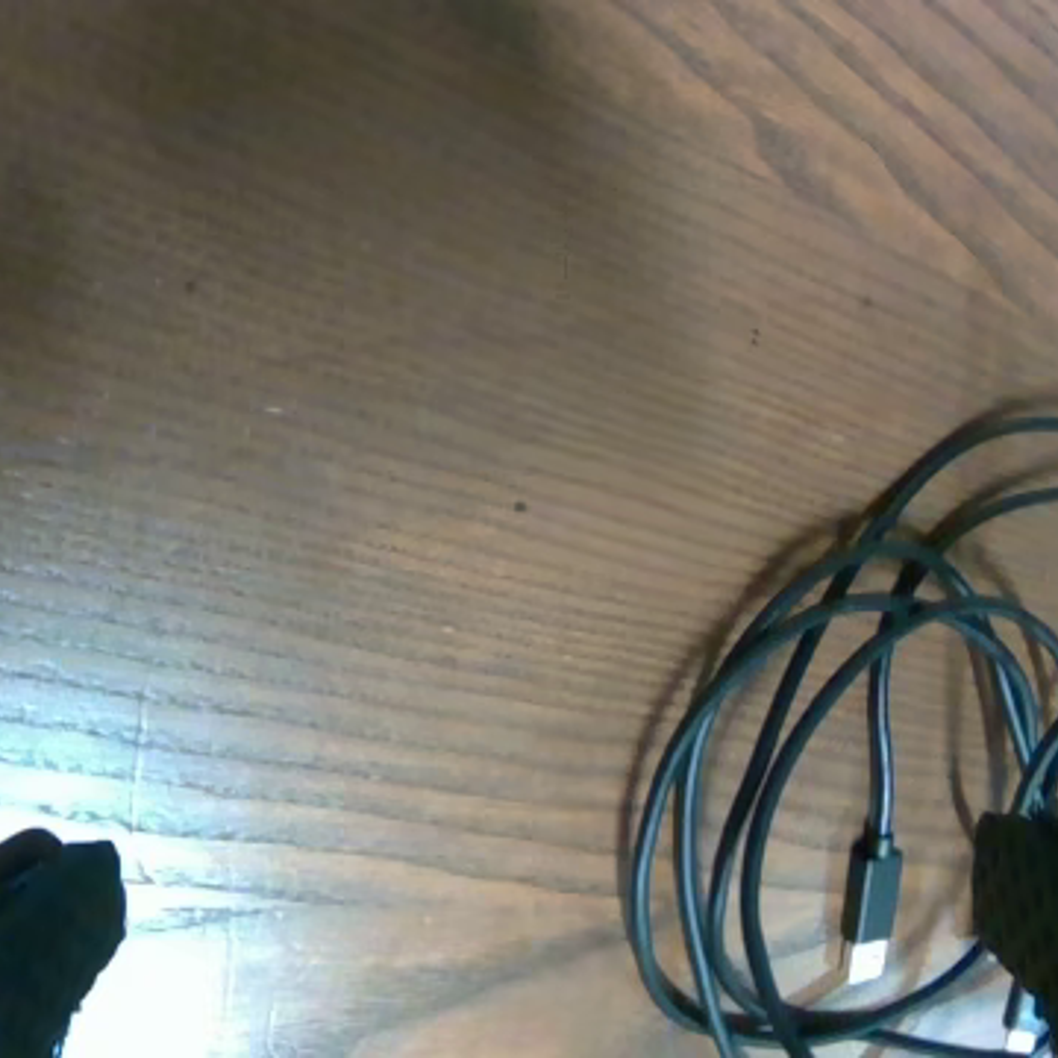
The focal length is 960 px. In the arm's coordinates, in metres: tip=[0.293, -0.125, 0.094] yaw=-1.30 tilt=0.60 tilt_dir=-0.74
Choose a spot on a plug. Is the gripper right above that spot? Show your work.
Plug: pixel (874, 877)
Spot straight below the gripper: (264, 631)
Offset right in the image ≈ 0.166 m
Offset up in the image ≈ -0.090 m
Image right, in the arm's axes = (cos(yaw), sin(yaw)) = (cos(-1.30), sin(-1.30)) = (0.267, -0.964)
Image up, in the arm's axes = (-sin(yaw), cos(yaw)) = (0.964, 0.267)
Move = offset right · image right + offset up · image up = 0.166 · (0.267, -0.964) + (-0.090) · (0.964, 0.267) = (-0.042, -0.184) m
Goal = tip + move = (0.293, -0.125) + (-0.042, -0.184) = (0.251, -0.309) m
Distance to move = √((-0.042)² + (-0.184)²) = 0.189 m
Lined up (within 0.02 m)? 0.189 ≥ 0.02, so no
